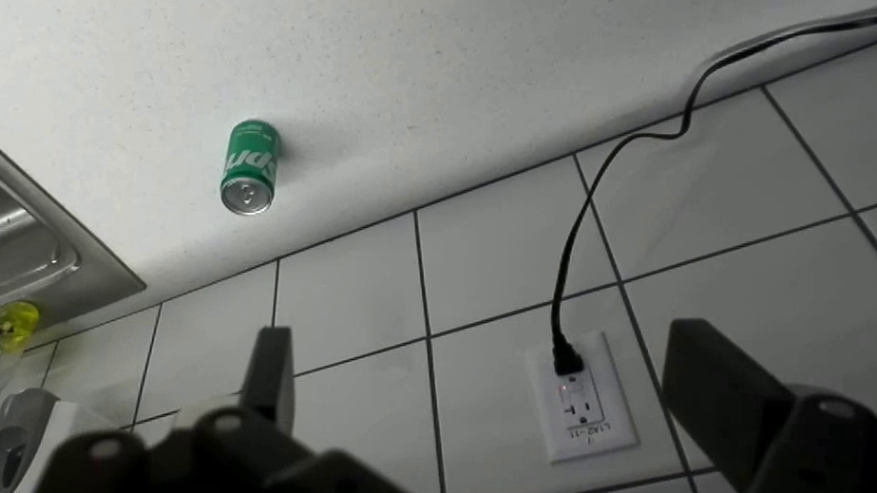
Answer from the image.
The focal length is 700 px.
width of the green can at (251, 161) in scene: 2.0 inches
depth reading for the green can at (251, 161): 28.3 inches
